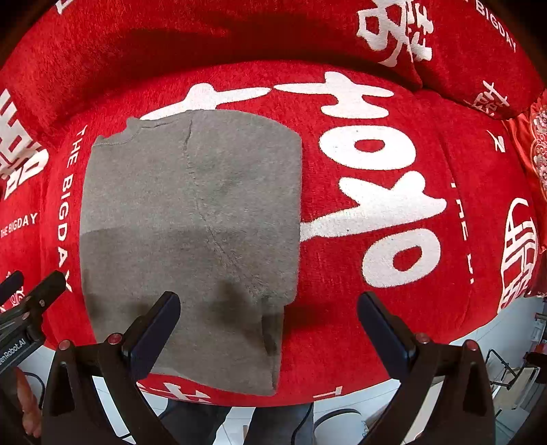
- Report the depth value at the point at (160, 378). Measure in cm.
= 20.5
- depth of the point at (287, 372)
Measure in cm.
= 19.3
- Depth to the point at (436, 167), please. Measure in cm.
= 21.6
- From this vantage point, how far off is the point at (300, 93)? Measure in cm.
= 22.2
- the camera and the point at (319, 174) less than 13 centimetres apart?
= no
